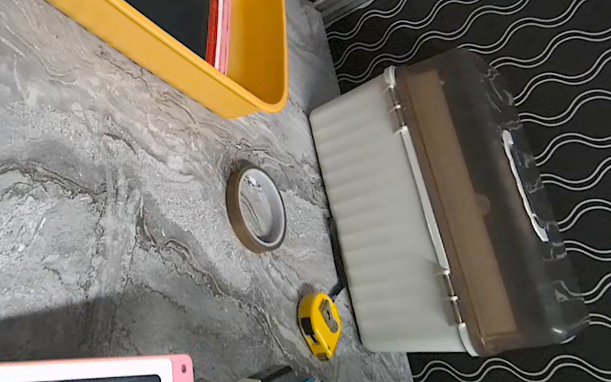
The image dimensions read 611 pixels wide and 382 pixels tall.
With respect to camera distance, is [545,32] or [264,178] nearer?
[264,178]

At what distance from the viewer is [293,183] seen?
0.64m

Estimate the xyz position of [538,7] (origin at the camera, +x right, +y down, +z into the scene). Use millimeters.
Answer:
(305, -241, 799)

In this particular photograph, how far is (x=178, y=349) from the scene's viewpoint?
44.9cm

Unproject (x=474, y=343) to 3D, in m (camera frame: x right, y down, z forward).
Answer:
(0.163, 0.143, 0.626)

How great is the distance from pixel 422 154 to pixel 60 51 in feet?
1.43

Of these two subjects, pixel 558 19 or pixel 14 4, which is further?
pixel 558 19

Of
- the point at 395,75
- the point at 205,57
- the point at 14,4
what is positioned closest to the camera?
the point at 14,4

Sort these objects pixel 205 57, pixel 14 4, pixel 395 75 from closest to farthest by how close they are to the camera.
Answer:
pixel 14 4 → pixel 205 57 → pixel 395 75

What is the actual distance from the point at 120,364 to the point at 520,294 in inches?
17.27

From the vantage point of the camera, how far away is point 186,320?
0.46 m

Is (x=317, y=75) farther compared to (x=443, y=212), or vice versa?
(x=317, y=75)

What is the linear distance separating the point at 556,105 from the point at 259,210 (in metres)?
0.44

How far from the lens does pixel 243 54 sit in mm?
597

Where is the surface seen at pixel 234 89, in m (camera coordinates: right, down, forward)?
(-0.068, -0.092, 0.491)

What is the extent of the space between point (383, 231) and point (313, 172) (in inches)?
4.08

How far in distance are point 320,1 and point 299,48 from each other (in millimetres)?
190

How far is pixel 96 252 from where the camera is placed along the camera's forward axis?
38.5 cm

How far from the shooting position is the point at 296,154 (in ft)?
2.16

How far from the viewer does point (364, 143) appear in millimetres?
688

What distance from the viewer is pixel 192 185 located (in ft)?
1.60

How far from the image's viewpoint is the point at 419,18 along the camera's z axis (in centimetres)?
86.6

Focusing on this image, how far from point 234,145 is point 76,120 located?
0.20m
